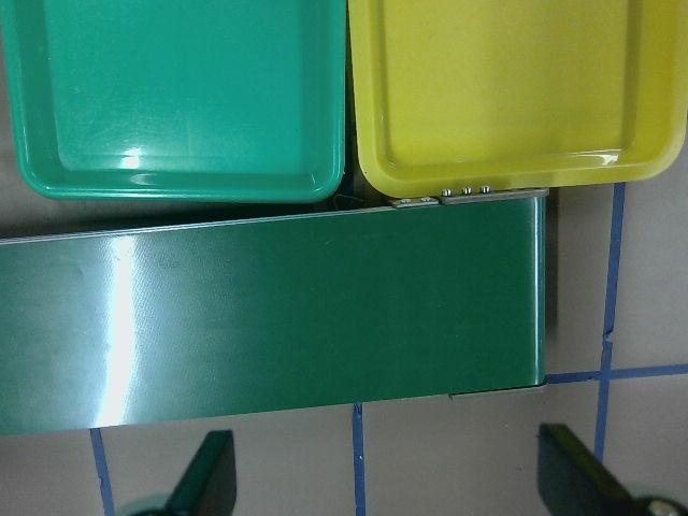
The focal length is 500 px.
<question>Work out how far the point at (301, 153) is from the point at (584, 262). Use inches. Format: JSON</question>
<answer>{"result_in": 10.6}</answer>
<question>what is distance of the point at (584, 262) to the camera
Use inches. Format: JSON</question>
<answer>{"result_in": 17.6}</answer>
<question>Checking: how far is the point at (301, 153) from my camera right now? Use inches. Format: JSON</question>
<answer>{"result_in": 16.1}</answer>
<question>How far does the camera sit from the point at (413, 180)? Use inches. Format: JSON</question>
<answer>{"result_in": 15.6}</answer>
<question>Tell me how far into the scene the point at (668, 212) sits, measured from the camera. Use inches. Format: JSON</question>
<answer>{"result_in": 17.3}</answer>
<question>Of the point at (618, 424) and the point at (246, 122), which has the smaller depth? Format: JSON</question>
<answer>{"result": "point at (246, 122)"}</answer>
